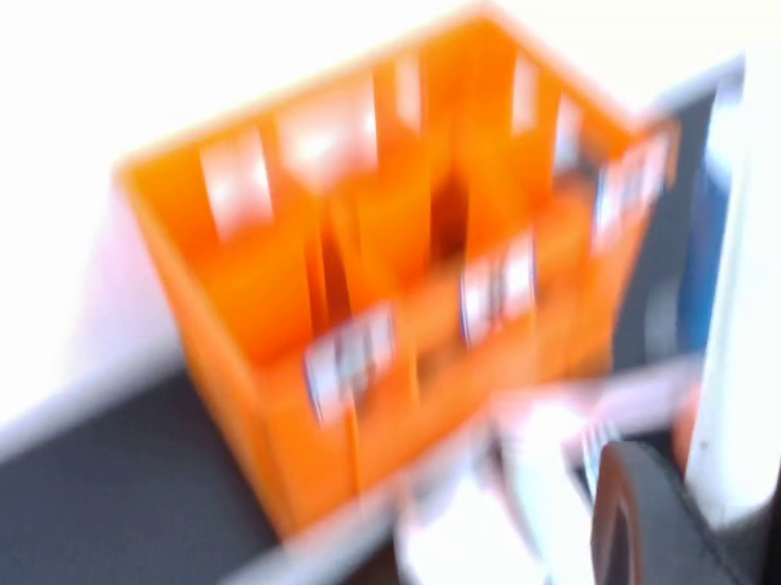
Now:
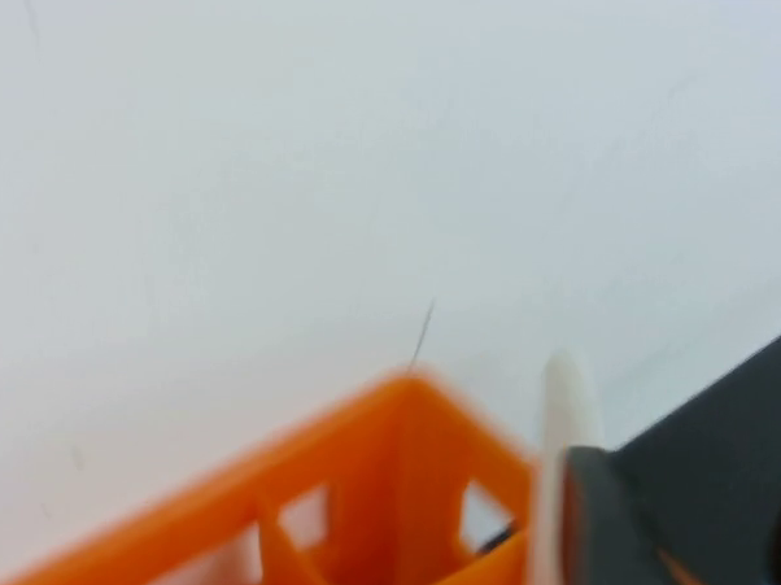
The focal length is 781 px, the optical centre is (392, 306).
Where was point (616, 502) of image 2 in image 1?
on the gripper
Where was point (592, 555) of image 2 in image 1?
on the gripper
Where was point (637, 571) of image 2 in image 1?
on the gripper
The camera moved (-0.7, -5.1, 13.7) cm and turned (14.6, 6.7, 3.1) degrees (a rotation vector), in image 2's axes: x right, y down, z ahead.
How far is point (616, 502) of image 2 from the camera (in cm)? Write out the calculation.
Same point in image 1: it moves with the camera, so can't triangulate
Depth by eye ≈ 9.2 cm
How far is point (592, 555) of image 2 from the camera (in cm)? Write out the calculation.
Same point in image 1: it moves with the camera, so can't triangulate
Depth by eye ≈ 8.4 cm
